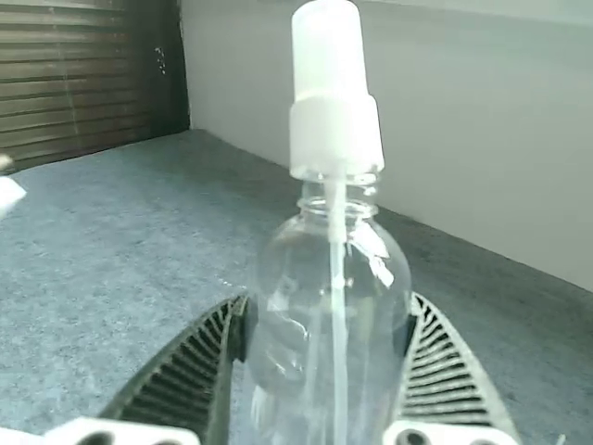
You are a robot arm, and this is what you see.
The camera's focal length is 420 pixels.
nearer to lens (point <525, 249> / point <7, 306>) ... point <7, 306>
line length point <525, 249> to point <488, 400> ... 42.5 cm
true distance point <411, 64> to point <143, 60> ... 46.8 cm
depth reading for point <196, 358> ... 9.1 cm
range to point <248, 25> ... 61.6 cm
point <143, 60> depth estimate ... 70.5 cm
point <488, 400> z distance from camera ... 8.3 cm
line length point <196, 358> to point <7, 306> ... 36.6 cm
